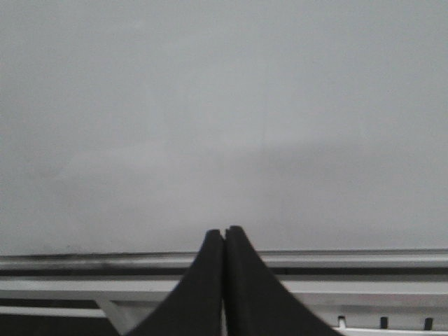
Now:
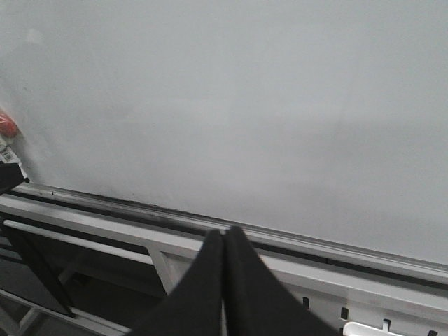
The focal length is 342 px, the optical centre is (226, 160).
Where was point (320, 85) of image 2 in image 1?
[219, 105]
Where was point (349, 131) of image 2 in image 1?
[255, 142]
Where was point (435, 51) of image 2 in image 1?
[304, 60]
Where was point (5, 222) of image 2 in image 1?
out of view
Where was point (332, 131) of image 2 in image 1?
[241, 145]
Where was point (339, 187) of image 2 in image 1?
[261, 196]
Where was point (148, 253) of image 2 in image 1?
[97, 306]
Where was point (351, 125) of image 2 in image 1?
[255, 137]
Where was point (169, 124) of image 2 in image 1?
[88, 167]
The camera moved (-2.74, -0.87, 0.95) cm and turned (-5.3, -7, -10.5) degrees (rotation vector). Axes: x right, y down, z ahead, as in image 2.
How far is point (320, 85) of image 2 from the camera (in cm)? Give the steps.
Match in image 1: (219, 105)
Lens distortion: small
Without the rotation = (219, 105) rotated by (5.3, 7, 10.5) degrees = (274, 75)
Shift in x = 274 − 320 = -46 px
Pixels from centre = 274 − 226 = 48 px
Depth = (focal length × move right − pixels from centre × move ahead) ÷ shift = (342 × (-2.74) − 48 × 0.95) ÷ (-46) = (-937.08 − 45.6) ÷ (-46) = -982.68 ÷ (-46) = 21.4 cm
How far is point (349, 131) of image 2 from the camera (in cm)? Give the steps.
Match in image 1: (255, 142)
Lens distortion: small
Without the rotation = (255, 142) rotated by (5.3, 7, 10.5) degrees = (304, 119)
Shift in x = 304 − 349 = -45 px
Pixels from centre = 304 − 226 = 78 px
Depth = (focal length × move right − pixels from centre × move ahead) ÷ shift = (342 × (-2.74) − 78 × 0.95) ÷ (-45) = (-937.08 − 74.1) ÷ (-45) = -1011.18 ÷ (-45) = 22.5 cm
